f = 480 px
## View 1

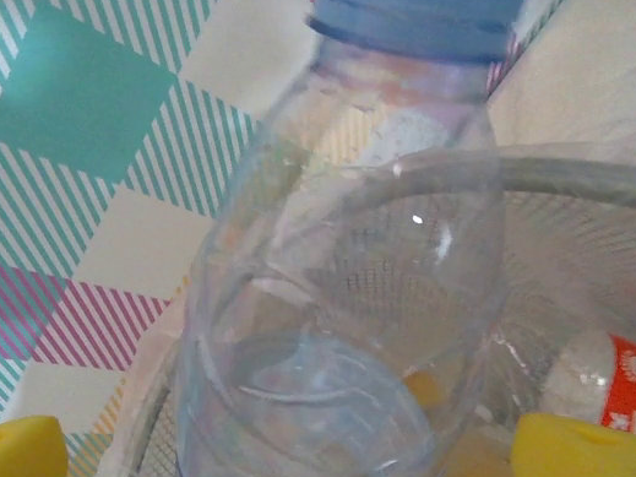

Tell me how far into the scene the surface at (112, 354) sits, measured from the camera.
Approximately 16.4 inches.
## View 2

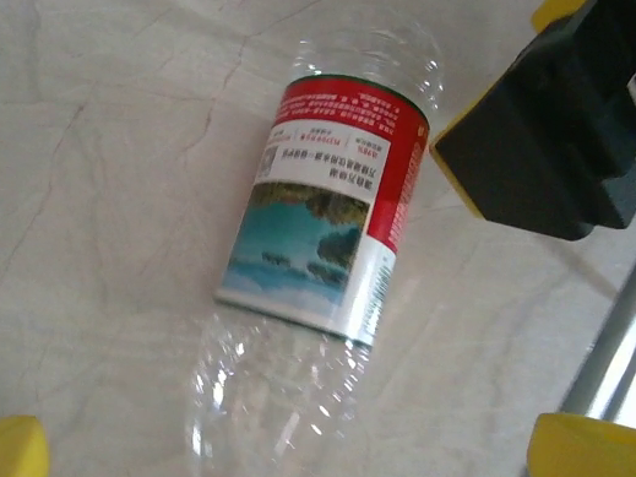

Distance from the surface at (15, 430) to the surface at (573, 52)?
Estimated: 5.9 inches.
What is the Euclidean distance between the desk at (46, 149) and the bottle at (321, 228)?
~4.8 inches
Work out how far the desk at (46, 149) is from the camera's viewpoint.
Approximately 7.6 inches.
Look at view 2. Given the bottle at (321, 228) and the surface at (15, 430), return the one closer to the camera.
Going with the surface at (15, 430).
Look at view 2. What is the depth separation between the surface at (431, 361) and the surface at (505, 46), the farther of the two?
About 1.5 inches further away.
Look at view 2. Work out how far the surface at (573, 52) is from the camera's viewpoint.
Somewhere near 5.0 inches.
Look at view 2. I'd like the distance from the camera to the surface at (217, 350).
Approximately 8.1 inches.
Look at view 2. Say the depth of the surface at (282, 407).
The surface at (282, 407) sits about 8.4 inches away.
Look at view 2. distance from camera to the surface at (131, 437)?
Looks like 7.5 inches.
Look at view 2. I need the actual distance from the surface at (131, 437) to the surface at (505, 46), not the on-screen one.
It's about 10.9 inches.
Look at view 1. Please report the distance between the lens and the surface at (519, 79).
It's 17.2 inches away.
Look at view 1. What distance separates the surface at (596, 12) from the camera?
Looks like 15.9 inches.
